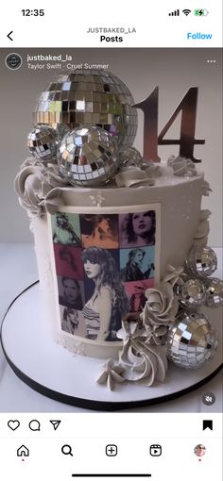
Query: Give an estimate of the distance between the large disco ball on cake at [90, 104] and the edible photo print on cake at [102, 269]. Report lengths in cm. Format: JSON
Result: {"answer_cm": 15.5}
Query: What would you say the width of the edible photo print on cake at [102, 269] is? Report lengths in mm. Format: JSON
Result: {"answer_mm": 120}
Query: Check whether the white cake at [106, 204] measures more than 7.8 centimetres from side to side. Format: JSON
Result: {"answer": true}
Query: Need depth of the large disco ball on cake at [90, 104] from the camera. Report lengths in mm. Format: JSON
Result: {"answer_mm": 466}
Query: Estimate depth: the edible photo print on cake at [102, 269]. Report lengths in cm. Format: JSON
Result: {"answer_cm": 46.1}
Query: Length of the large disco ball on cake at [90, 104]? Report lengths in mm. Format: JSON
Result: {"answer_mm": 93}
